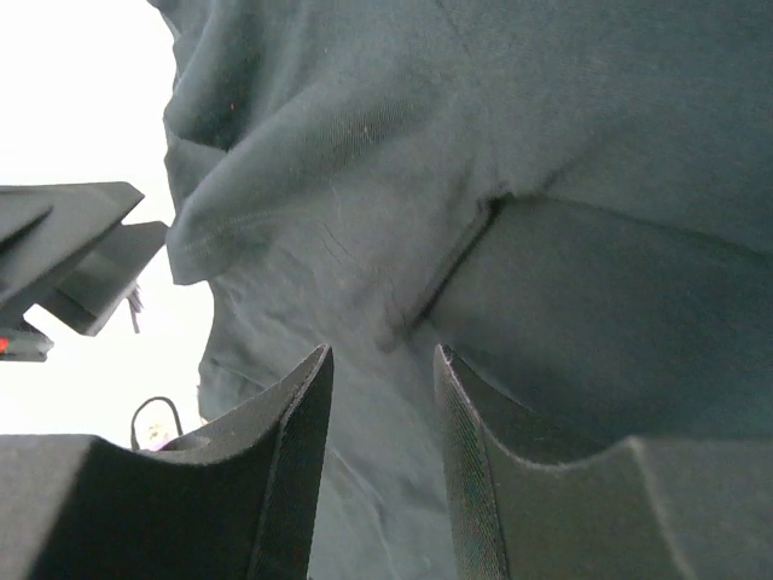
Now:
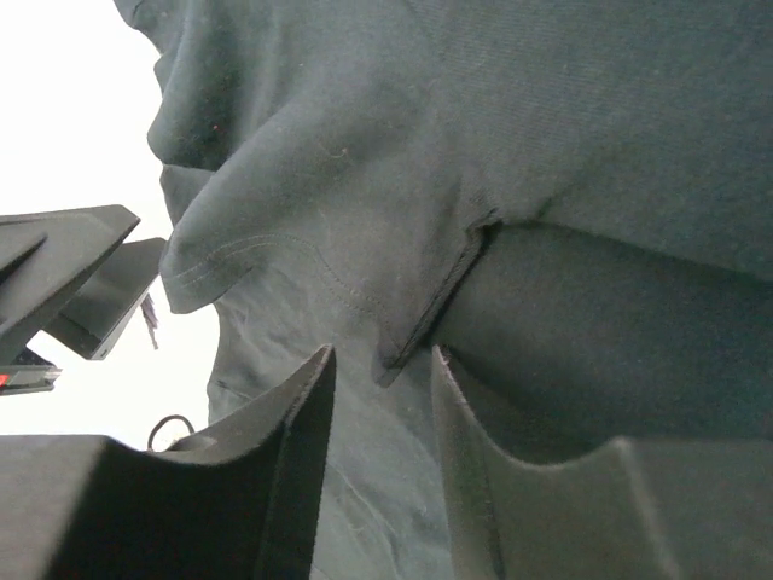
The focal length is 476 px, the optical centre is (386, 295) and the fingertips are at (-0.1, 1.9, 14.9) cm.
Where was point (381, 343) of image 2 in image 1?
[385, 314]
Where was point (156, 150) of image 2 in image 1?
[172, 124]
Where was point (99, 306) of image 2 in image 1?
[96, 283]
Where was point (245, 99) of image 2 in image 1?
[265, 81]
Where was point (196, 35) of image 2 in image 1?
[223, 17]
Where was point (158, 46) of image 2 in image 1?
[178, 26]
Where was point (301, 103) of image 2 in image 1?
[326, 84]
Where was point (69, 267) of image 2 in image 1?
[73, 239]
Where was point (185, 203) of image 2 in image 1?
[191, 181]
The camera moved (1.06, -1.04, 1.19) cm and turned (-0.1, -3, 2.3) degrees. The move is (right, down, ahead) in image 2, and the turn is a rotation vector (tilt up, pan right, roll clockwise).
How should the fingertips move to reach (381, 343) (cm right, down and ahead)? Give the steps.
Same point in image 1: (385, 314)
Lens distortion: small
With the camera's turn undone = (385, 314) rotated by (0.1, 3, -2.3) degrees = (411, 313)
Shift in x = 411 − 381 = 30 px
Pixels from centre = 411 − 386 = 25 px
Depth = (focal length × move right − pixels from centre × move ahead) ÷ shift = (476 × 1.06 − 25 × 1.19) ÷ 30 = (504.56 − 29.75) ÷ 30 = 474.81 ÷ 30 = 15.8 cm
Right of the camera = (x − centre x) × depth ÷ focal length = (381 − 386) × 15.8 ÷ 476 = -0.2 cm
Down from the camera = (y − centre y) × depth ÷ focal length = (343 − 295) × 15.8 ÷ 476 = 1.6 cm
Offset = (right, down, depth) − fingertips = (-0.2, 1.6, 15.8) − (-0.1, 1.9, 14.9) = (-0.1, -0.3, 0.9) cm
If I closed now, would that point be between the fingertips? maybe
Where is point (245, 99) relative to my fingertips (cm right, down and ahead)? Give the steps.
Same point in image 1: (265, 81)
Lens distortion: small
With the camera's turn undone = (265, 81) rotated by (0.1, 3, -2.3) degrees = (283, 87)
Shift in x = 283 − 245 = 38 px
Pixels from centre = 283 − 386 = -103 px
Depth = (focal length × move right − pixels from centre × move ahead) ÷ shift = (476 × 1.06 − (-103) × 1.19) ÷ 38 = (504.56 − (-122.57)) ÷ 38 = 627.13 ÷ 38 = 16.5 cm
Right of the camera = (x − centre x) × depth ÷ focal length = (245 − 386) × 16.5 ÷ 476 = -4.9 cm
Down from the camera = (y − centre y) × depth ÷ focal length = (99 − 295) × 16.5 ÷ 476 = -6.8 cm
Offset = (right, down, depth) − fingertips = (-4.9, -6.8, 16.5) − (-0.1, 1.9, 14.9) = (-4.8, -8.7, 1.6) cm
If I closed now, would that point be between the fingertips? no
